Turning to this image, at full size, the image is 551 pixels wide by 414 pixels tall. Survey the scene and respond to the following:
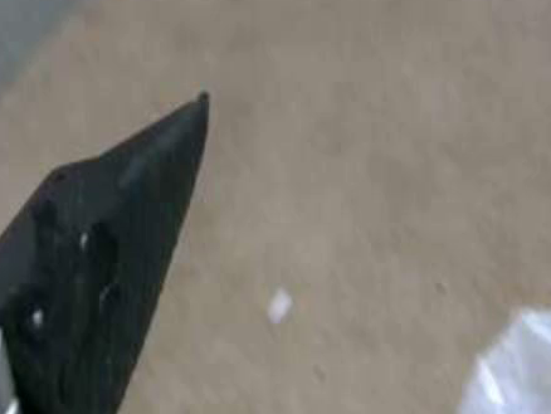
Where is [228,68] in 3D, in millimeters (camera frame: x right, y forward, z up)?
(-60, 847, 141)

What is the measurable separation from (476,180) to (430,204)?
2.59 inches

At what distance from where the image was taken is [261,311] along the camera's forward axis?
594 mm

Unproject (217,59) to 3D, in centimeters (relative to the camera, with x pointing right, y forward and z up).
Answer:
(-7.6, 86.1, 15.2)

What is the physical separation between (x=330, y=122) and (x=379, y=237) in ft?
0.538

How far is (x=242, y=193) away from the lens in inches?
27.36

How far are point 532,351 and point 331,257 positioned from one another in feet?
1.394

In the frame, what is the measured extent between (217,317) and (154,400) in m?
0.078

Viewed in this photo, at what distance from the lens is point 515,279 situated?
0.585 m

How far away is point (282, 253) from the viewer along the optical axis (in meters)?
0.635

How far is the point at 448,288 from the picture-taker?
587 millimetres

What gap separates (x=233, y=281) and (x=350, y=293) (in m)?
0.114

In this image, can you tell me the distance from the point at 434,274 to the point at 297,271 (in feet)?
0.448

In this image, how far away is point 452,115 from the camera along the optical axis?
0.753 metres

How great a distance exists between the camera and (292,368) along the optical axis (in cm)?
55.5

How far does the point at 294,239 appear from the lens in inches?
25.42

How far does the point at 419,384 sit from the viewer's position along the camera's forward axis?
1.738ft

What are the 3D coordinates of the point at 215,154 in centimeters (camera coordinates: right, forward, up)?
(-6.6, 74.6, 4.8)
